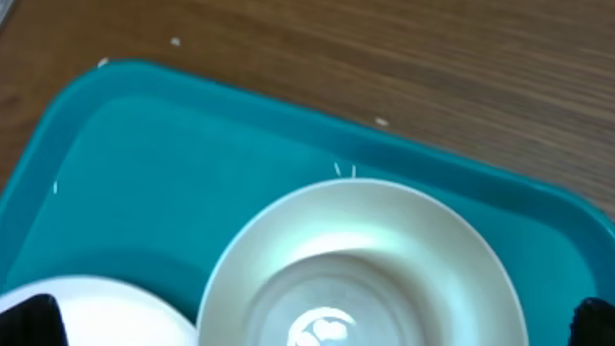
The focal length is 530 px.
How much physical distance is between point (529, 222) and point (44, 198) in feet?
0.809

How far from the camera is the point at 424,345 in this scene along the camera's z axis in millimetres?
152

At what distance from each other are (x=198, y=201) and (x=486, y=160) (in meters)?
0.143

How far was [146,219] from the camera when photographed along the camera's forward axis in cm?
27.5

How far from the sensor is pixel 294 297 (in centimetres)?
16.0

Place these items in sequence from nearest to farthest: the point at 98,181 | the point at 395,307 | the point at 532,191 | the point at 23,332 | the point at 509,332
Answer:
the point at 23,332 → the point at 395,307 → the point at 509,332 → the point at 532,191 → the point at 98,181

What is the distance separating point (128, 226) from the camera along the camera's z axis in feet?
0.907

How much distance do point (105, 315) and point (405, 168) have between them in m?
0.153

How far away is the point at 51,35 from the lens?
12.68 inches

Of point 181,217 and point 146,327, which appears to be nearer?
point 146,327

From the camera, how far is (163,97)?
0.289m

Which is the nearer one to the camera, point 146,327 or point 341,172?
point 146,327

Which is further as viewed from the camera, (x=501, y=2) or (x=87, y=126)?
(x=87, y=126)

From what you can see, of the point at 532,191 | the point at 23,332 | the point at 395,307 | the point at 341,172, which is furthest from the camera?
the point at 341,172

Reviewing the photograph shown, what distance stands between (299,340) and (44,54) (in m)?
0.256

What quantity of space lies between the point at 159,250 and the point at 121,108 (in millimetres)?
84

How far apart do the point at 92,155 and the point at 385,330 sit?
0.204m

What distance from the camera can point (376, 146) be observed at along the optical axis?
25.1 centimetres

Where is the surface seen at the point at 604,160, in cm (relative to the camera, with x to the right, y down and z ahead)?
(13.5, -0.6, 23.8)

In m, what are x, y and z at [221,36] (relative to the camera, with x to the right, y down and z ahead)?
(-0.049, -0.078, 0.296)

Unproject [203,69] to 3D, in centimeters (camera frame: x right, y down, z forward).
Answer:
(-5.8, -5.8, 29.3)

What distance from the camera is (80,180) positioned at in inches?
11.37

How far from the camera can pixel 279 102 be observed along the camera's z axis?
26.4 centimetres
